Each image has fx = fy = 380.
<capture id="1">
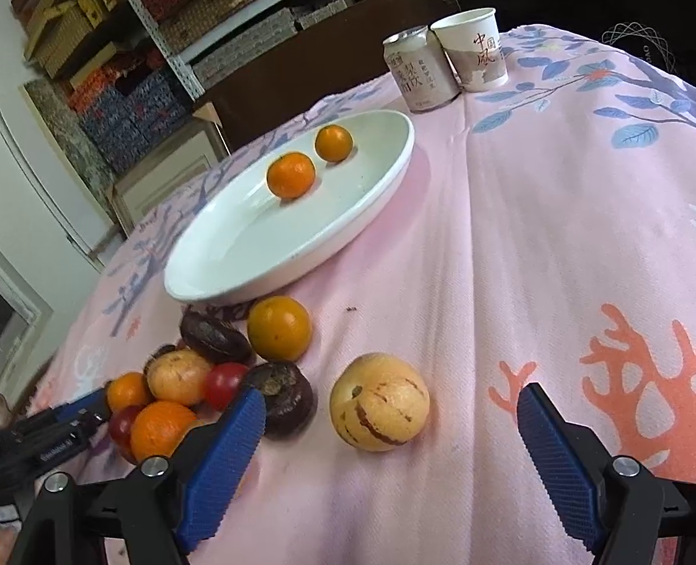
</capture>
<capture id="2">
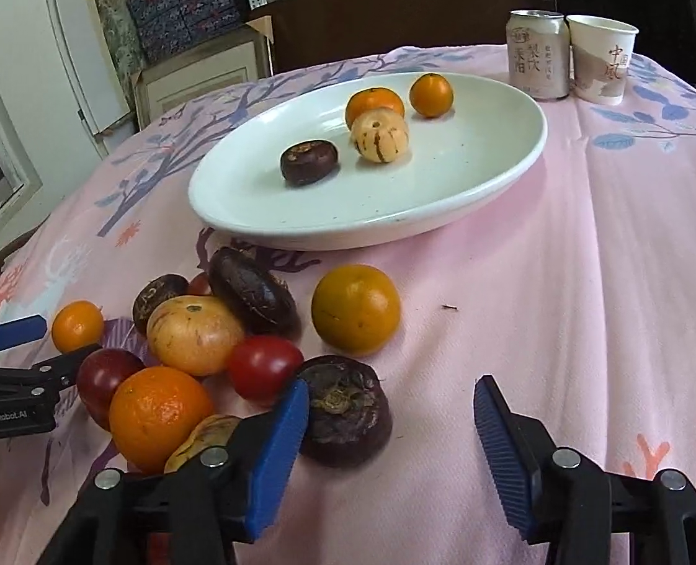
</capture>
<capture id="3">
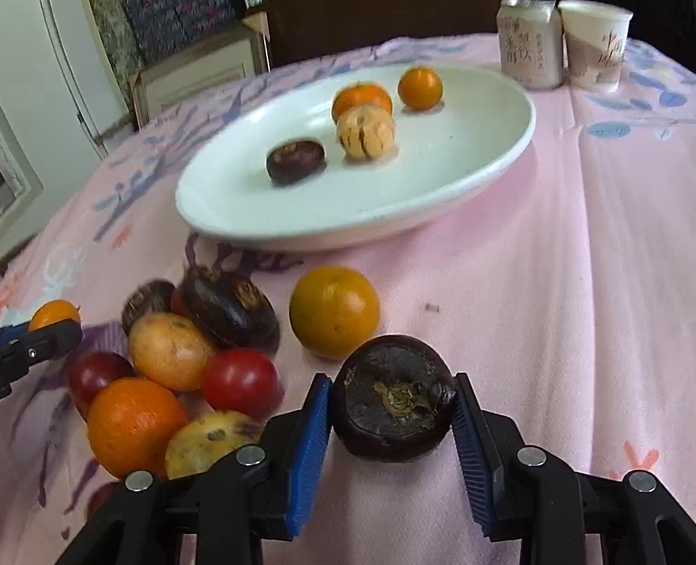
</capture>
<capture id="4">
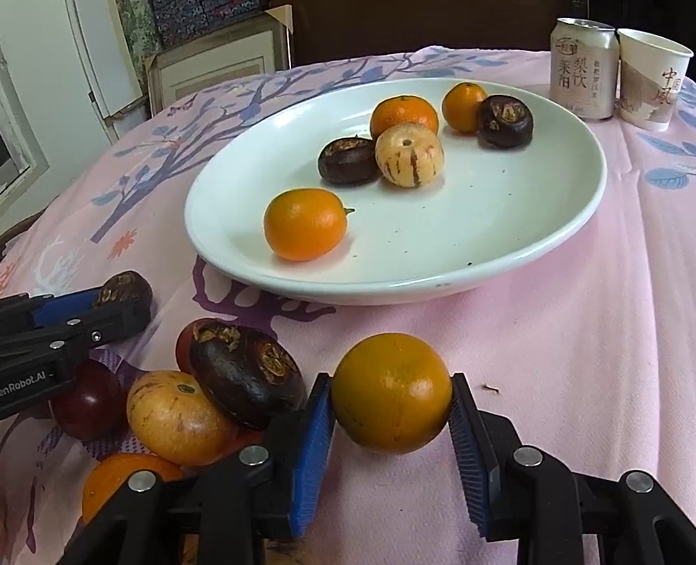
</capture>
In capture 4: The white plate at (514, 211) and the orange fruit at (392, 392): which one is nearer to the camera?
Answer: The orange fruit
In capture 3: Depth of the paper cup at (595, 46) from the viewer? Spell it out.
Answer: Nine inches
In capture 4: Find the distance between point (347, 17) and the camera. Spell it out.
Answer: Thirty-seven inches
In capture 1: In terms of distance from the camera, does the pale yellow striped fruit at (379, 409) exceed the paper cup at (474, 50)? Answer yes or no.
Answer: No
